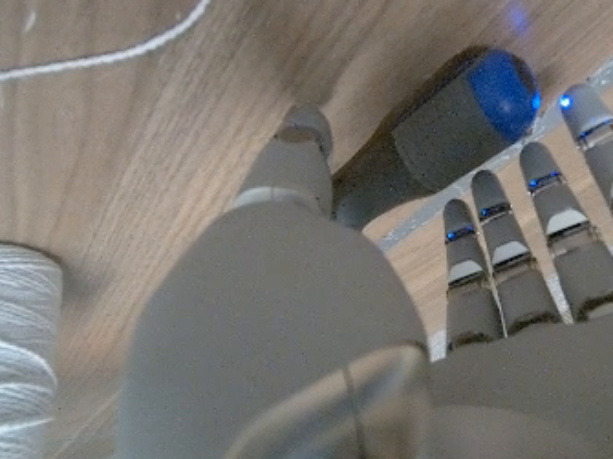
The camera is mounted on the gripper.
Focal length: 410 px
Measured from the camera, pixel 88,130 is 164 millimeters away.
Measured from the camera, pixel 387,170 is 160 millimeters away.
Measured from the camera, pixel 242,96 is 155 millimeters away.
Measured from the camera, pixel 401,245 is 278 millimeters away.
